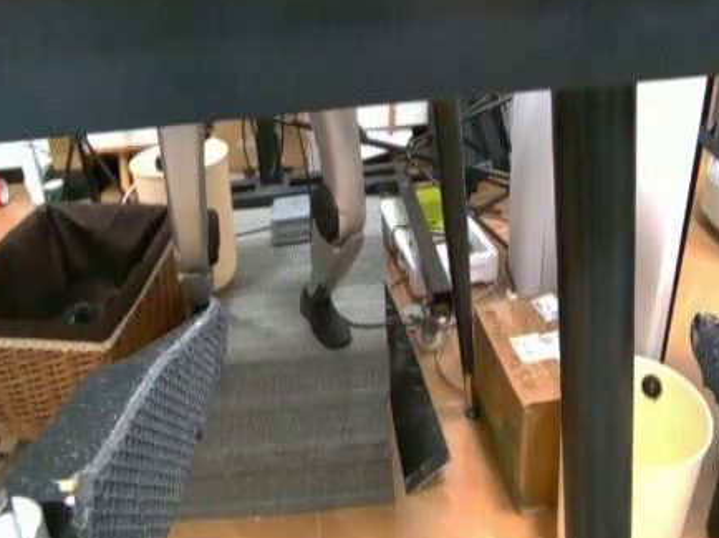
Depth to the surface at column 65, row 277, please. In metres, please. Answer: 1.41 m.
How far away does the surface at column 580, row 292 sit from the point where this was shot? In metres, please. Answer: 0.32 m.
Estimate the distance between the camera and the surface at column 468, row 421. In metres, please. Answer: 1.23 m.
